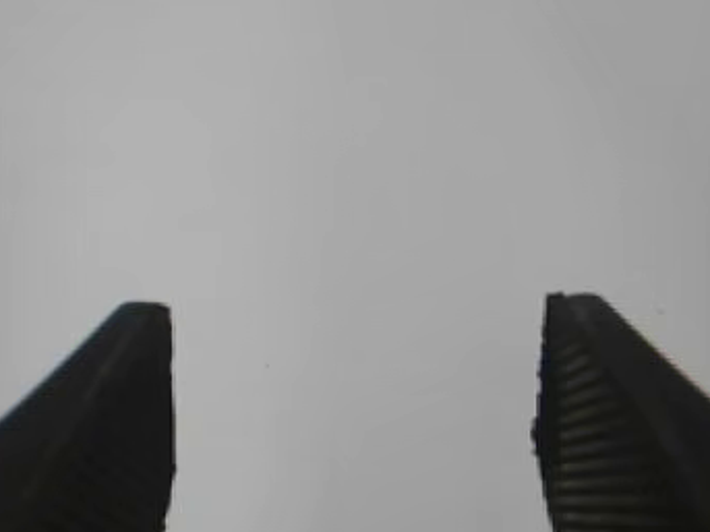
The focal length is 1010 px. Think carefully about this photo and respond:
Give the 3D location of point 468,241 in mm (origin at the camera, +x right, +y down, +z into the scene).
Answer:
(45, -10, 399)

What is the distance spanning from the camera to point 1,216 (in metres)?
0.390

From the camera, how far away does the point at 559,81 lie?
0.444m

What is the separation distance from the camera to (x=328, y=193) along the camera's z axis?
40.6cm

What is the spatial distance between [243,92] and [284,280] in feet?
0.307

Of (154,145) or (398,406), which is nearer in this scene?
(398,406)

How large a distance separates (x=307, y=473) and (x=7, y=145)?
0.179m

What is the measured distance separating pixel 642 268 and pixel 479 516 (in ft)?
0.395

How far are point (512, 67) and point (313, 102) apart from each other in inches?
3.62

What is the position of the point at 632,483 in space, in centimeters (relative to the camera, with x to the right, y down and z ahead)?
(2.4, 1.9, 9.1)

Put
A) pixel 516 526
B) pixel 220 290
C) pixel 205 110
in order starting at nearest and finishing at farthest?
1. pixel 516 526
2. pixel 220 290
3. pixel 205 110

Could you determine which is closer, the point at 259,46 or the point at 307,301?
the point at 307,301

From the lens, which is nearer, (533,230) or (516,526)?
(516,526)

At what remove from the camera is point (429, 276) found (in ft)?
1.277

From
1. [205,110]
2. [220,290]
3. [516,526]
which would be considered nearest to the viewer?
[516,526]

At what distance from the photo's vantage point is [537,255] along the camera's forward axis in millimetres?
397

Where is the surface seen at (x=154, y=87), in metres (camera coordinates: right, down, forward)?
(-0.085, -0.075, 0.426)

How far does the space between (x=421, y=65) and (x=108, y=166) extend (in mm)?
142

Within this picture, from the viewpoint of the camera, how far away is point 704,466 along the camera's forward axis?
8.4 centimetres

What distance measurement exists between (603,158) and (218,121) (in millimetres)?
162

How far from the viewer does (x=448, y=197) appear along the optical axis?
0.409m

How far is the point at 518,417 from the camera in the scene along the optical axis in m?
0.364

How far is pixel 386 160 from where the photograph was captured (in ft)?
1.365
